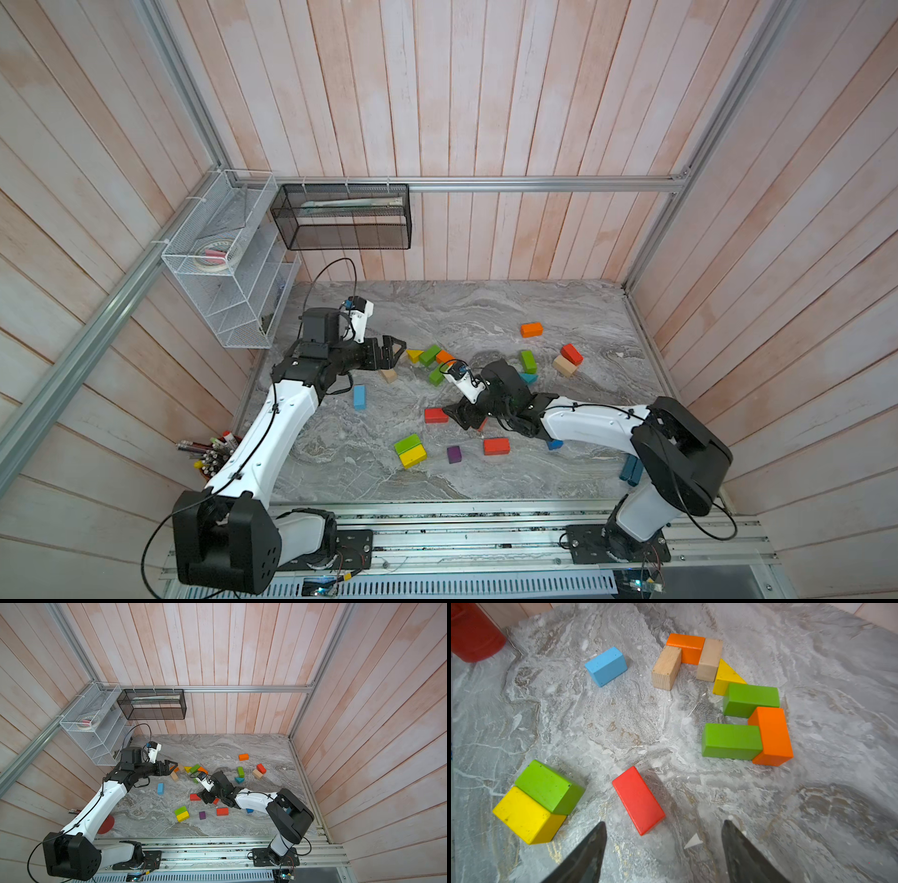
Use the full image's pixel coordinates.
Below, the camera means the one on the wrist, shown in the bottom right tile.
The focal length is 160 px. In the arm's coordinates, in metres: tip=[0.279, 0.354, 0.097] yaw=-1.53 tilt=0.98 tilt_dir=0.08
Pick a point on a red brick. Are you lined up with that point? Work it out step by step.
Red brick: pixel (638, 801)
Where the gripper would land if lowered vertically: (670, 832)
Offset right in the image ≈ -0.030 m
Offset up in the image ≈ 0.025 m
Image right, in the arm's axes = (cos(yaw), sin(yaw)) = (cos(-1.53), sin(-1.53)) = (0.041, -0.999)
Image up, in the arm's axes = (-sin(yaw), cos(yaw)) = (0.999, 0.041)
Move = offset right × image right + offset up × image up = -0.030 × (0.041, -0.999) + 0.025 × (0.999, 0.041) = (0.024, 0.031) m
Goal = tip + move = (0.279, 0.354) + (0.024, 0.031) = (0.303, 0.385) m
Length of the move = √(0.024² + 0.031²) = 0.039 m
Lined up (within 0.02 m)? 0.039 ≥ 0.02, so no
